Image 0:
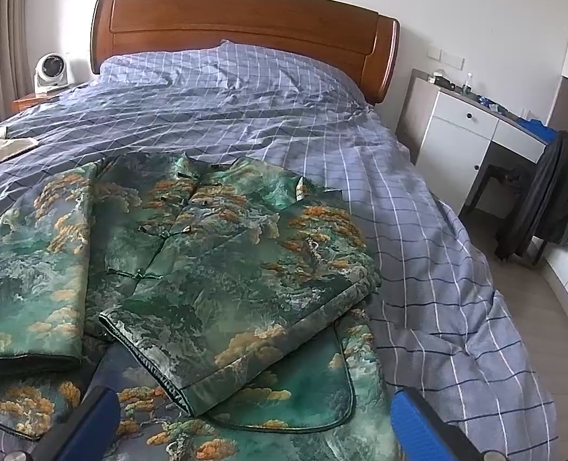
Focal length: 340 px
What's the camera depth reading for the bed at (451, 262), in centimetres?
54.5 cm

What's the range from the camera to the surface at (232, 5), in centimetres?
158.0 cm

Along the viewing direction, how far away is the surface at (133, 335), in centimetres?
26.1 cm

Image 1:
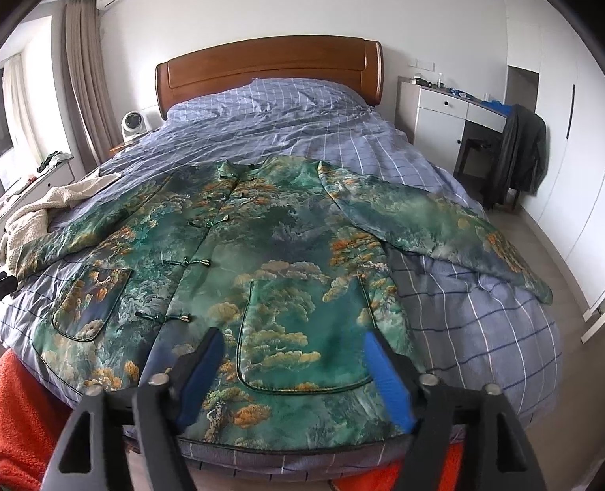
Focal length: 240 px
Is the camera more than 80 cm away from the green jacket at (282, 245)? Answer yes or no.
no

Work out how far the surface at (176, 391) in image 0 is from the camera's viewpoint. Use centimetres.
23.8 cm

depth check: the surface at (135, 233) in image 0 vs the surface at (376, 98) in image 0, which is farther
the surface at (376, 98) in image 0

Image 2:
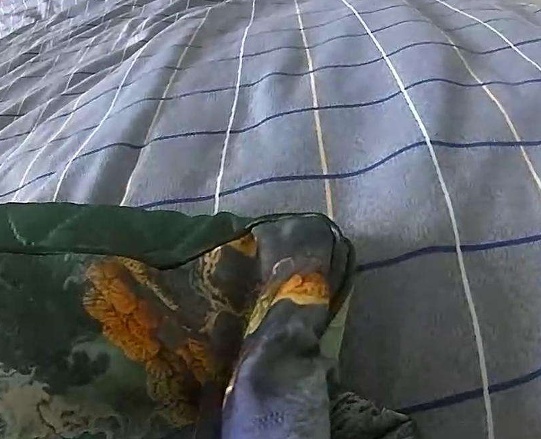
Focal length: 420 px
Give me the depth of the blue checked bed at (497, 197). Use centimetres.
14.5 cm

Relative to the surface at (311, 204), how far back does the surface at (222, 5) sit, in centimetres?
29.0 cm

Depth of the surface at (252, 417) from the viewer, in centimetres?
8.0 cm

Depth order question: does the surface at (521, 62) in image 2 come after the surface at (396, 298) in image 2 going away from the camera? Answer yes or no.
yes

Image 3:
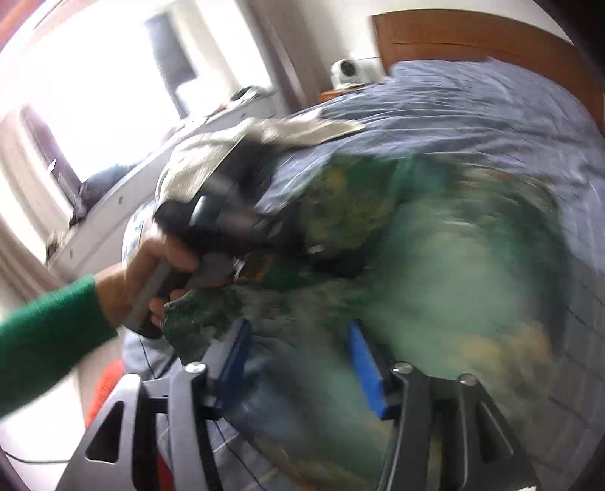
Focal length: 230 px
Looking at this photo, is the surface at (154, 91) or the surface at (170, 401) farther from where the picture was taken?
the surface at (154, 91)

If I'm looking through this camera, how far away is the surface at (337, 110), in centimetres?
65.6 cm

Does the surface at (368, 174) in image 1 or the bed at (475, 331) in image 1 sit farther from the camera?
the surface at (368, 174) in image 1

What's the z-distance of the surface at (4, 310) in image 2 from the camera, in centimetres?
10.1 cm

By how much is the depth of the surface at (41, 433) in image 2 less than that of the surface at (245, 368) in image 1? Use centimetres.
11.0 cm

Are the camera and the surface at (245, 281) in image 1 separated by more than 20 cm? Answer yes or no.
yes

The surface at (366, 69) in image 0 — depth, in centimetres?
176.8 cm

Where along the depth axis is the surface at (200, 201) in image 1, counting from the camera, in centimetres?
45.9 cm

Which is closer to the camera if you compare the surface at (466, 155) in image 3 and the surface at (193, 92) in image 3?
the surface at (466, 155) in image 3

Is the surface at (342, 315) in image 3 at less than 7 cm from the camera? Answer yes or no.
no

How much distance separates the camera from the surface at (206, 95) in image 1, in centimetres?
153.3 cm

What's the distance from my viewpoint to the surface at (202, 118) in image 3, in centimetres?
164.6 cm

